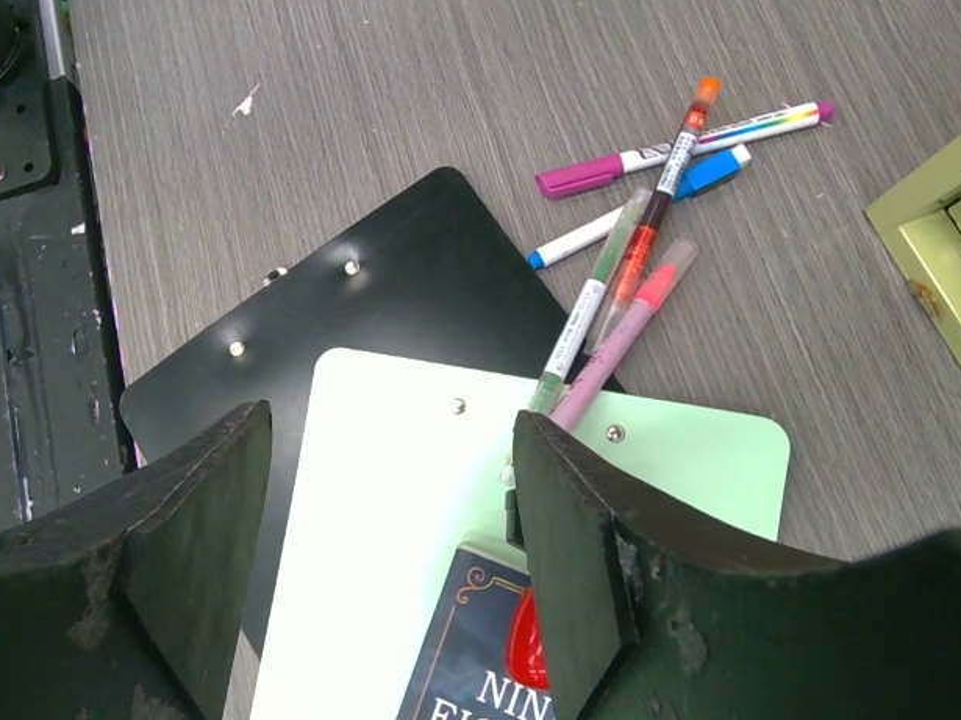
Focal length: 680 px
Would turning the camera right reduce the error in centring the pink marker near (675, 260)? yes
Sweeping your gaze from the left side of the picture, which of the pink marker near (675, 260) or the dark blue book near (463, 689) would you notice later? the pink marker
